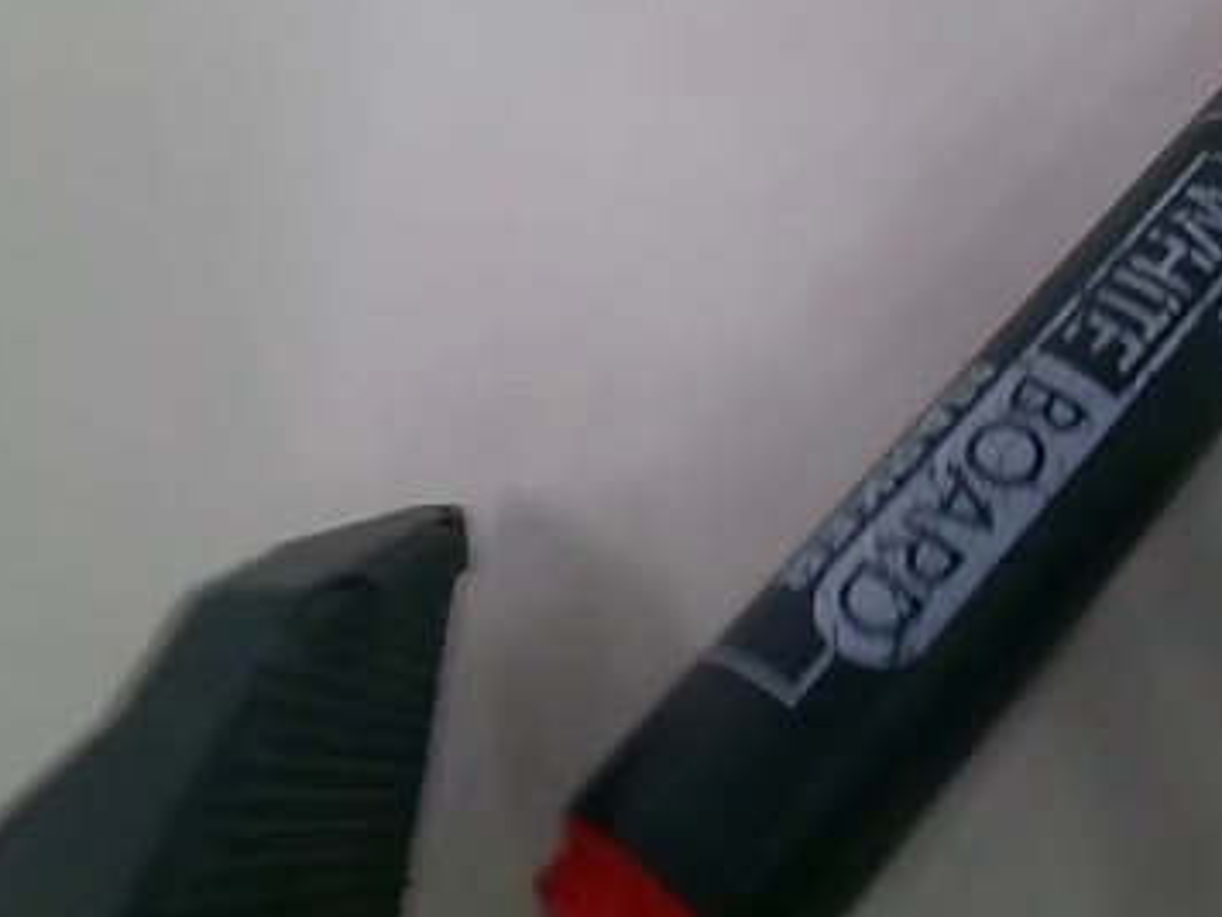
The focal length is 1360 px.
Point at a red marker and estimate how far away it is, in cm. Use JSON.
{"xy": [725, 839], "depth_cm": 8.4}
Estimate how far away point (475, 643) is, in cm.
10.5
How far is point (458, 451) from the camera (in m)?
0.11
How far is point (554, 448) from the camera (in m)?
0.11
